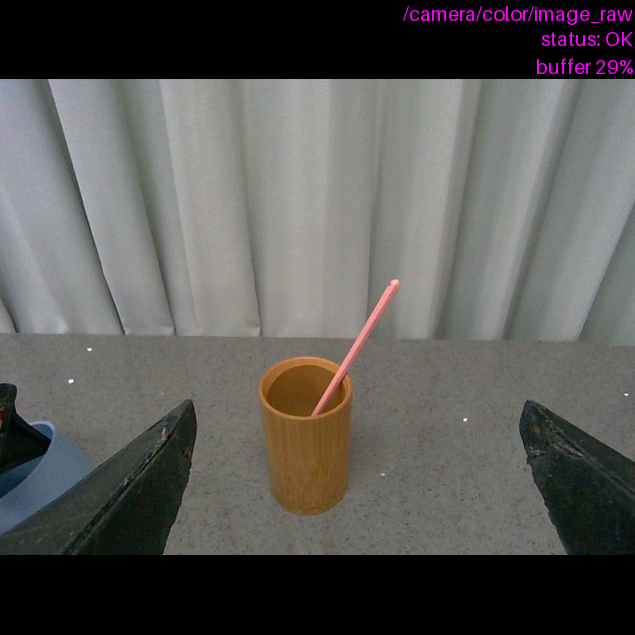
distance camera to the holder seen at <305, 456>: 0.334 metres.
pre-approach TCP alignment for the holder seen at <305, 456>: Left by 0.019 metres / down by 0.196 metres.
